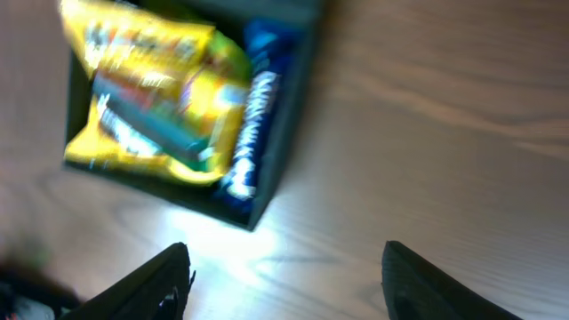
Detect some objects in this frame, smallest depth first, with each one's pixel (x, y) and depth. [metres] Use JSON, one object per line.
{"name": "yellow snack bag", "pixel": [212, 105], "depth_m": 0.232}
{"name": "yellow snack bag", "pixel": [111, 36], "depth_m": 0.242}
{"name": "blue snack wrapper", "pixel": [270, 45], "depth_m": 0.251}
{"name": "black plastic object", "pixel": [229, 17], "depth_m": 0.278}

